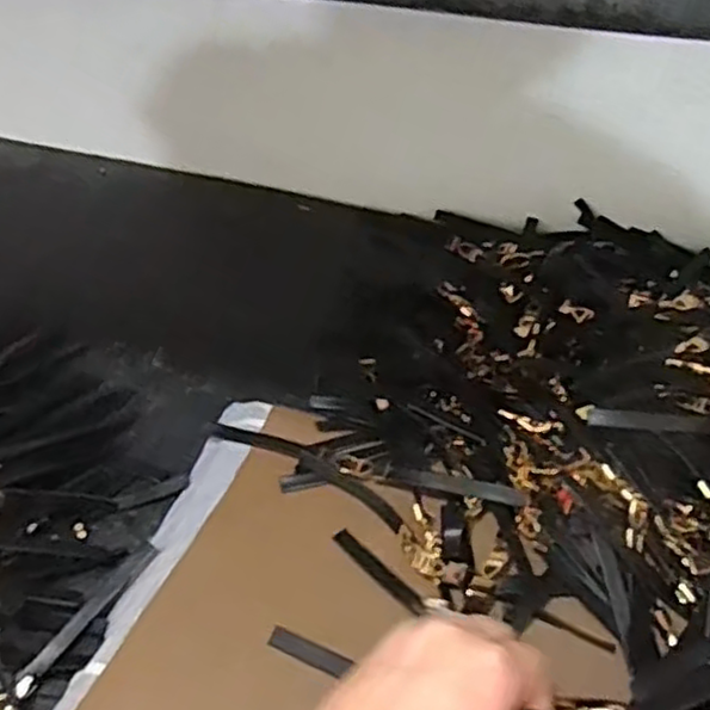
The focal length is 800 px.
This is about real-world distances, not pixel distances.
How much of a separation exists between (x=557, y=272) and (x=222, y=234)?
1.202 ft

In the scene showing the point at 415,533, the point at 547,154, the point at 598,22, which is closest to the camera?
the point at 598,22

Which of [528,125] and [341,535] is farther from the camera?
[528,125]

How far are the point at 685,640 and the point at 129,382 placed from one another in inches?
15.77

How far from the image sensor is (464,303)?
0.58m

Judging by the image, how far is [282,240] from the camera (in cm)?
84.3

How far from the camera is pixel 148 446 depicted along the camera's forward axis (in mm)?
568

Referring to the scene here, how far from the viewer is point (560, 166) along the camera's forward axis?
0.60 m

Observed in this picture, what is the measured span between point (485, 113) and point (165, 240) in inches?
13.10

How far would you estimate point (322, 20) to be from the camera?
57.2 centimetres

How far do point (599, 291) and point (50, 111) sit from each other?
24.55 inches

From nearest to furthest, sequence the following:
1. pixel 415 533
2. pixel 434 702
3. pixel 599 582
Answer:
pixel 434 702 < pixel 599 582 < pixel 415 533

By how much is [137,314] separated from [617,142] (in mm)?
456

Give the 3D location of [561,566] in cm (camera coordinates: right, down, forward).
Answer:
(11.2, 11.3, 43.3)

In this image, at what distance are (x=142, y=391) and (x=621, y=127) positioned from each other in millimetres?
397

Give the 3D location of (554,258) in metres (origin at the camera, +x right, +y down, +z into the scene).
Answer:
(0.150, -0.073, 0.588)

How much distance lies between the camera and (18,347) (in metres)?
0.62

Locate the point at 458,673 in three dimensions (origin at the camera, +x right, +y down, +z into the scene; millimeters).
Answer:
(40, 118, 308)

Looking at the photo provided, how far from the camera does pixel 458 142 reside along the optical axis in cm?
62.2

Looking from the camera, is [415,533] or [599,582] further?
[415,533]

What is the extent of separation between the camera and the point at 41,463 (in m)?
0.54

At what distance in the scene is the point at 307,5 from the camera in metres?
0.56

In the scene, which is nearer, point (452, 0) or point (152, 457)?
point (452, 0)
